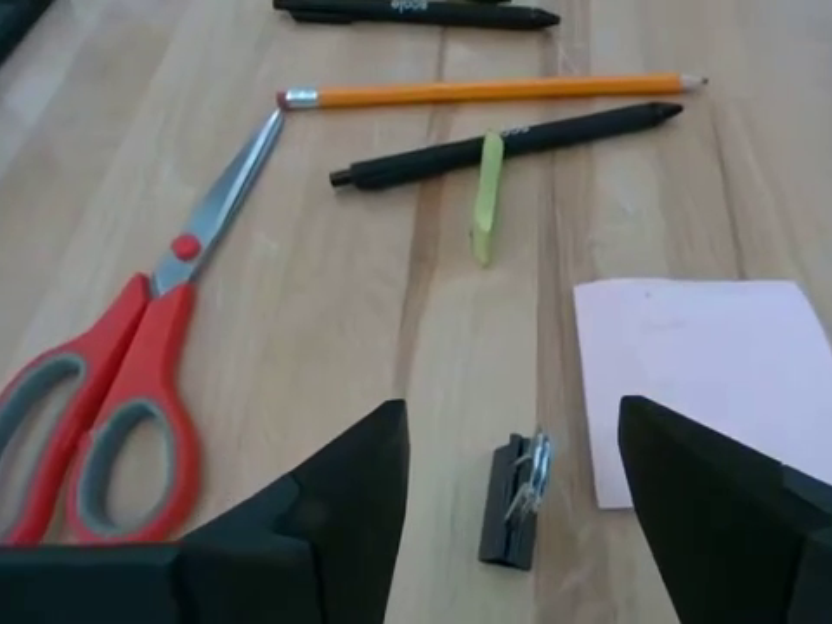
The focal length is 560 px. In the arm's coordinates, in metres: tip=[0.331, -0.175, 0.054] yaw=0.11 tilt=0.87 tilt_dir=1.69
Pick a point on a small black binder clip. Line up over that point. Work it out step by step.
Small black binder clip: at (515, 505)
Where the gripper would land: (495, 488)
Offset right in the image ≈ 0.005 m
Offset up in the image ≈ -0.006 m
Image right, in the arm's axes = (cos(yaw), sin(yaw)) = (cos(0.11), sin(0.11)) = (0.994, 0.110)
Image up, in the arm's axes = (-sin(yaw), cos(yaw)) = (-0.110, 0.994)
Move = offset right · image right + offset up · image up = 0.005 · (0.994, 0.110) + (-0.006) · (-0.110, 0.994) = (0.006, -0.005) m
New position = tip + move = (0.331, -0.175) + (0.006, -0.005) = (0.337, -0.180) m
Distance to move = √(0.006² + (-0.005)²) = 0.008 m
Lined up to begin with (within 0.02 m)? 0.008 < 0.02, so yes
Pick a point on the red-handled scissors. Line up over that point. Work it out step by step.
Red-handled scissors: at (99, 408)
Where the gripper would land: (495, 488)
Offset right in the image ≈ -0.131 m
Offset up in the image ≈ 0.028 m
Image right, in the arm's axes = (cos(yaw), sin(yaw)) = (cos(0.11), sin(0.11)) = (0.994, 0.110)
Image up, in the arm's axes = (-sin(yaw), cos(yaw)) = (-0.110, 0.994)
Move = offset right · image right + offset up · image up = -0.131 · (0.994, 0.110) + 0.028 · (-0.110, 0.994) = (-0.133, 0.013) m
New position = tip + move = (0.331, -0.175) + (-0.133, 0.013) = (0.198, -0.162) m
Distance to move = √((-0.133)² + 0.013²) = 0.134 m
Lined up to begin with (within 0.02 m)? 0.134 ≥ 0.02, so no
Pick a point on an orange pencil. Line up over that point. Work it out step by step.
Orange pencil: at (489, 87)
Where the gripper would land: (495, 488)
Offset right in the image ≈ 0.003 m
Offset up in the image ≈ 0.170 m
Image right, in the arm's axes = (cos(yaw), sin(yaw)) = (cos(0.11), sin(0.11)) = (0.994, 0.110)
Image up, in the arm's axes = (-sin(yaw), cos(yaw)) = (-0.110, 0.994)
Move = offset right · image right + offset up · image up = 0.003 · (0.994, 0.110) + 0.170 · (-0.110, 0.994) = (-0.016, 0.169) m
New position = tip + move = (0.331, -0.175) + (-0.016, 0.169) = (0.315, -0.006) m
Distance to move = √((-0.016)² + 0.169²) = 0.170 m
Lined up to begin with (within 0.02 m)? 0.170 ≥ 0.02, so no
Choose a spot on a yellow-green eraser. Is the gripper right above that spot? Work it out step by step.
Yellow-green eraser: at (489, 195)
Where the gripper would land: (495, 488)
Offset right in the image ≈ 0.001 m
Offset up in the image ≈ 0.098 m
Image right, in the arm's axes = (cos(yaw), sin(yaw)) = (cos(0.11), sin(0.11)) = (0.994, 0.110)
Image up, in the arm's axes = (-sin(yaw), cos(yaw)) = (-0.110, 0.994)
Move = offset right · image right + offset up · image up = 0.001 · (0.994, 0.110) + 0.098 · (-0.110, 0.994) = (-0.010, 0.098) m
New position = tip + move = (0.331, -0.175) + (-0.010, 0.098) = (0.321, -0.077) m
Distance to move = √((-0.010)² + 0.098²) = 0.099 m
Lined up (within 0.02 m)? 0.099 ≥ 0.02, so no
